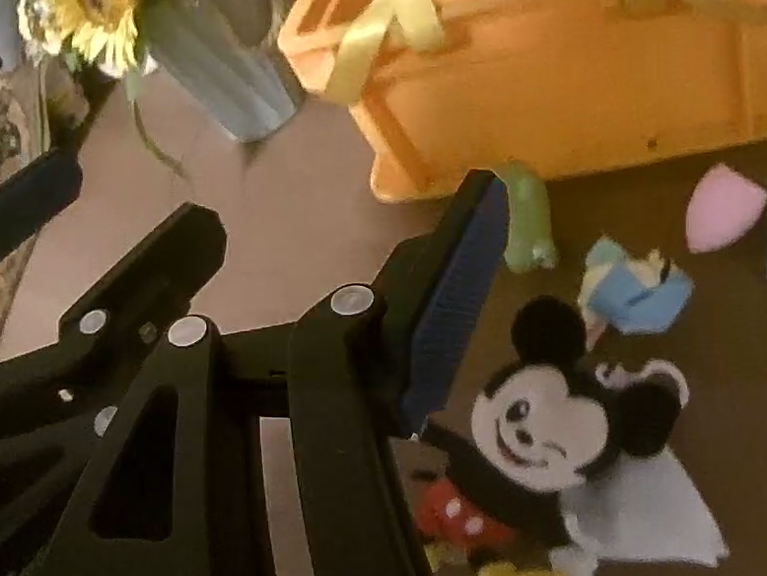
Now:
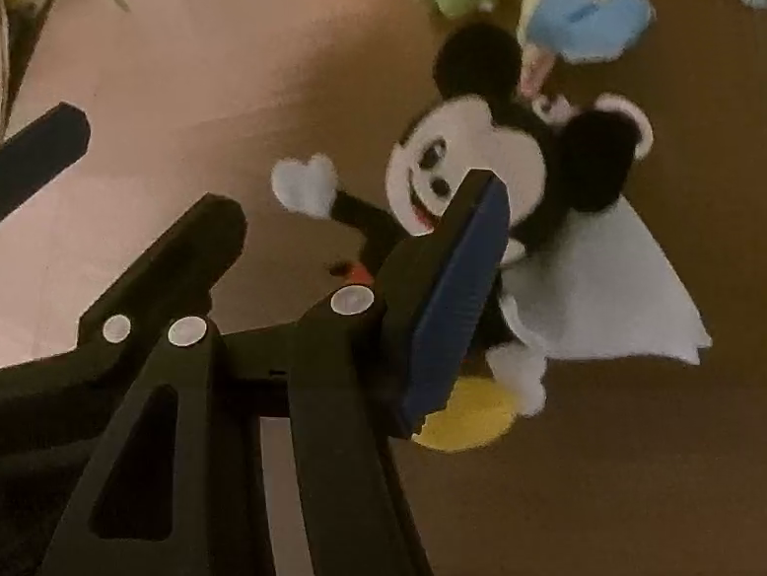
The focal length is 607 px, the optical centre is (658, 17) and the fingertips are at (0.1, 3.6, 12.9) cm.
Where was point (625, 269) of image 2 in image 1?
[664, 497]
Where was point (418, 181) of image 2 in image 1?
[504, 430]
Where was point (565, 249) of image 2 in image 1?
[616, 479]
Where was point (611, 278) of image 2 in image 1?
[653, 503]
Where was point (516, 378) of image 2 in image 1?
[572, 569]
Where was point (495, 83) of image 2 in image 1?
[567, 355]
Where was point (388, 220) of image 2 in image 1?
[472, 449]
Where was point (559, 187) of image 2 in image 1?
[616, 438]
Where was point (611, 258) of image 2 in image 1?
[653, 489]
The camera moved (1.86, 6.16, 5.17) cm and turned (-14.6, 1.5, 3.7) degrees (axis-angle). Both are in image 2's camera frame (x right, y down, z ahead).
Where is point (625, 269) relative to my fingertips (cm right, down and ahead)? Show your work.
Match in image 1: (664, 497)
Lens distortion: too large to triangulate
Depth by eye ≈ 18.3 cm
Right of the camera ≈ -1.1 cm
Down from the camera ≈ 8.1 cm
Offset = (right, down, depth) - fingertips = (-1.1, 8.1, 18.3) - (0.1, 3.6, 12.9) = (-1.2, 4.5, 5.4) cm
Is that point where the fingertips would close? no
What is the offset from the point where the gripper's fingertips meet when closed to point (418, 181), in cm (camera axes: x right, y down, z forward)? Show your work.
Match in image 1: (504, 430)
Lens distortion: significant, but it mostly cancels in the depth
Corrected for the turn = (504, 430) rotated by (14.6, -1.5, -3.7) degrees = (526, 243)
Parallax in x = 526 - 418 = 108 px
Pixels from centre = 526 - 658 = -132 px
Depth = (focal length × move right - pixels from centre × move ahead) / parallax = (607 × 1.86 - (-132) × 5.17) / 108 = (1129.02 - (-682.44)) / 108 = 1811.46 / 108 = 16.8 cm
Right of the camera ≈ -7.2 cm
Down from the camera ≈ 4.9 cm
Offset = (right, down, depth) - fingertips = (-7.2, 4.9, 16.8) - (0.1, 3.6, 12.9) = (-7.3, 1.3, 3.9) cm
Is that point where the fingertips would close? no
